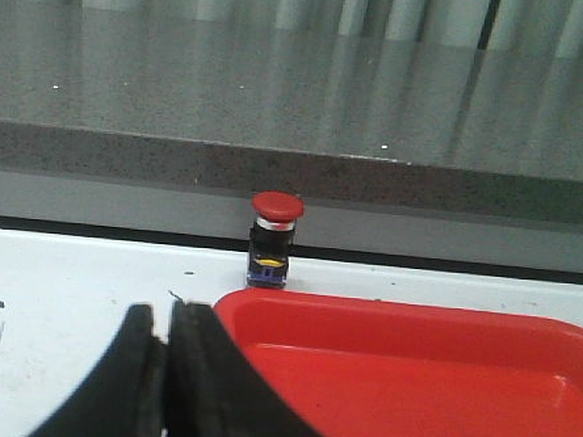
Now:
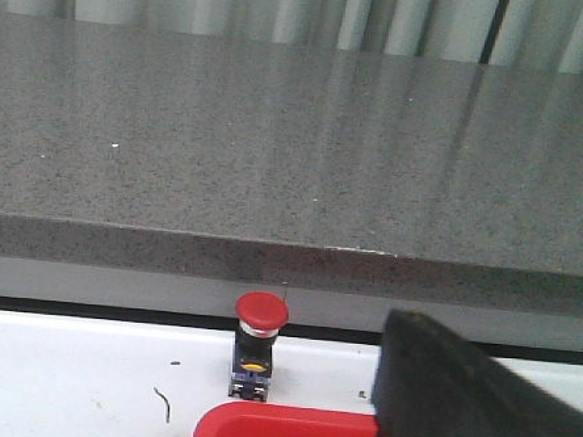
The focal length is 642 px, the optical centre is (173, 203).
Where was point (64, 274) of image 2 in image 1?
[77, 190]
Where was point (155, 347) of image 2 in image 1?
[169, 260]
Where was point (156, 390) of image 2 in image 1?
[171, 292]
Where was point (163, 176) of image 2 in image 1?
[174, 104]
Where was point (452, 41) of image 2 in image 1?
[449, 31]
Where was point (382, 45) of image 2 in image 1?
[382, 32]
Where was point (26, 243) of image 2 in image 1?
[40, 154]
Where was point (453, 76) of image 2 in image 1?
[454, 56]
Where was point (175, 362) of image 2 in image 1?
[189, 272]
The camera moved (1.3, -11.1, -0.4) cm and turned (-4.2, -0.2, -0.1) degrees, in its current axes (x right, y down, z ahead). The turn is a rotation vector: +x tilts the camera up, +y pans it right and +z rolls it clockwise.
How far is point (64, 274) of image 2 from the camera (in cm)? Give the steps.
Same point in image 1: (77, 190)
Lens distortion: small
Without the rotation = (77, 190) rotated by (4.2, 0.2, 0.1) degrees = (79, 143)
Disparity in y = 143 - 274 = -131 px
Pixels from centre = 143 - 203 = -60 px
Depth = (focal length * move down - pixels from centre * move ahead) / disparity = (642 * (-11.1) - (-60) * (-0.4)) / (-131) = (-7126.2 - 24) / (-131) = -7150.2 / (-131) = 54.6 cm
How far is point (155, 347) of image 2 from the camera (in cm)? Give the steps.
Same point in image 1: (169, 260)
Lens distortion: small
Without the rotation = (169, 260) rotated by (4.2, 0.2, 0.1) degrees = (171, 213)
Disparity in y = 213 - 347 = -134 px
Pixels from centre = 213 - 203 = 10 px
Depth = (focal length * move down - pixels from centre * move ahead) / disparity = (642 * (-11.1) - 10 * (-0.4)) / (-134) = (-7126.2 - (-4)) / (-134) = -7122.2 / (-134) = 53.2 cm
